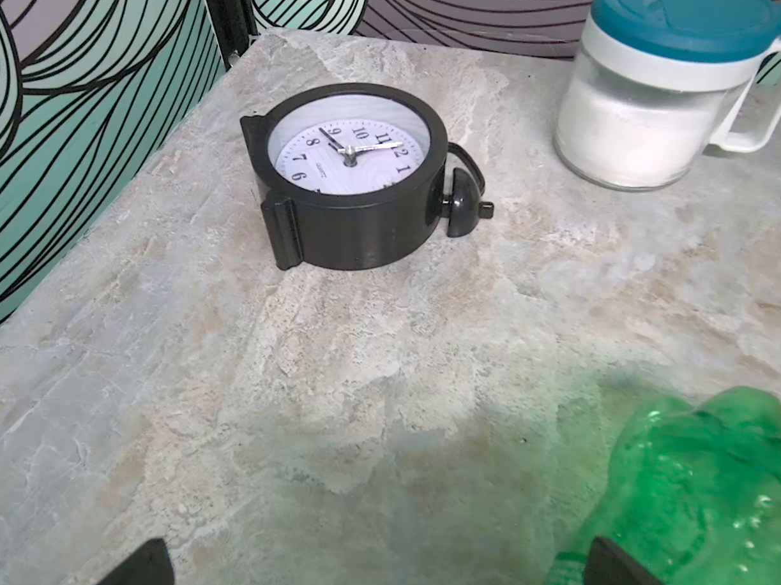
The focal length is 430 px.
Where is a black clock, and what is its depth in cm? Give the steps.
Position in the image: (350, 150)
Endpoints: (340, 84), (392, 261)
Apparent size = √((392 − 340)² + (261 − 84)²) = 184 px
Actual size ≈ 10.8 cm
Depth = focal length × actual size ÷ apparent size = 430 × 10.8 ÷ 184 = 25.2 cm
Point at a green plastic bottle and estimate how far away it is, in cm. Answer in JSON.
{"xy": [746, 517], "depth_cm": 10.7}
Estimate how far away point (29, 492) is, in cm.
17.0
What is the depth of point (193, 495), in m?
0.17
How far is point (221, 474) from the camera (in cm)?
17.1
